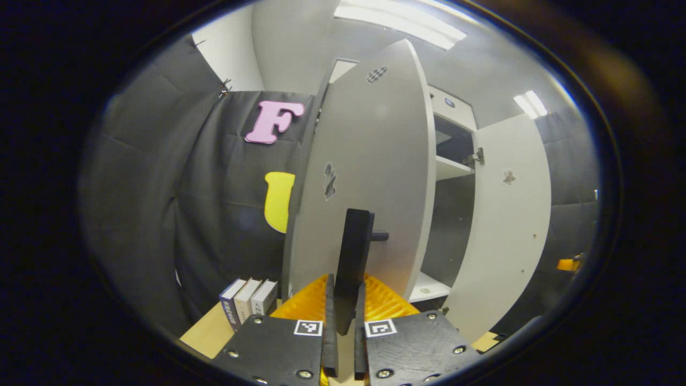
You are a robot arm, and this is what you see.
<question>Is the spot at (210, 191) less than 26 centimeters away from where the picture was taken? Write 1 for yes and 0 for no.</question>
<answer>0</answer>
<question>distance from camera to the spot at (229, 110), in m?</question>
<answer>About 0.639 meters</answer>
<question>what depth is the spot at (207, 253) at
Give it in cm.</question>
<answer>About 51.8 centimeters</answer>
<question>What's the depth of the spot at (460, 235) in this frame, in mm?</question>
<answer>About 339 millimeters</answer>
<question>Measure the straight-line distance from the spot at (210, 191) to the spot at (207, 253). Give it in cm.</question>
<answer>About 30.3 centimeters</answer>
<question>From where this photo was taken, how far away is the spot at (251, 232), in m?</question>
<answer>About 0.579 meters</answer>
